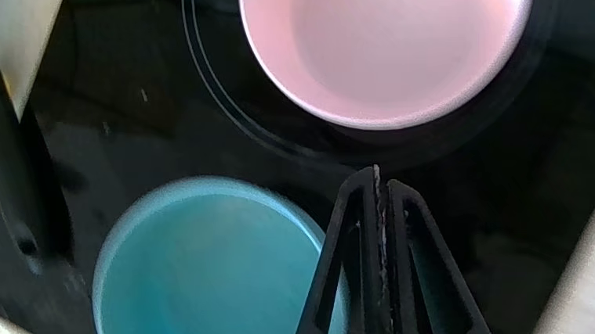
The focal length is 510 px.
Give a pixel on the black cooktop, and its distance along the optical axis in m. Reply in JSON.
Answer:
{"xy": [138, 118], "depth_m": 0.295}

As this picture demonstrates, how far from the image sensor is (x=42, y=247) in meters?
0.289

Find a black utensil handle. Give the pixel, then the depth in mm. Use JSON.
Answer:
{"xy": [1, 133], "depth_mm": 296}

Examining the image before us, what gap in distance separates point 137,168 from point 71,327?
0.332 ft

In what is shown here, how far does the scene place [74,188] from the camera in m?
0.300

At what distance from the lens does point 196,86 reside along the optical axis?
0.289 m

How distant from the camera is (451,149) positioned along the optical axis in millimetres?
258

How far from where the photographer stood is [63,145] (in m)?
0.303

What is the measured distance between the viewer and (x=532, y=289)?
247mm

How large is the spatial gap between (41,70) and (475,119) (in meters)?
0.246

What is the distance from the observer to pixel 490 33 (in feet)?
0.774

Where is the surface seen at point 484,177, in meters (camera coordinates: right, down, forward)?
(0.095, 0.005, 0.254)

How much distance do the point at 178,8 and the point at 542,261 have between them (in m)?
0.238

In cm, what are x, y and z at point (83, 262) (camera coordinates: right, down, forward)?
(-12.3, 5.6, 29.6)

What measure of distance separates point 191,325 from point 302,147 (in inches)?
4.38

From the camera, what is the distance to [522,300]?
24.8 cm

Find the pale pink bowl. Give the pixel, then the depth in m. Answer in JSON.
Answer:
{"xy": [385, 16], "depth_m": 0.253}

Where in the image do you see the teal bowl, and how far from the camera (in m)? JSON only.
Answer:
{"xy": [201, 305], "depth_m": 0.265}
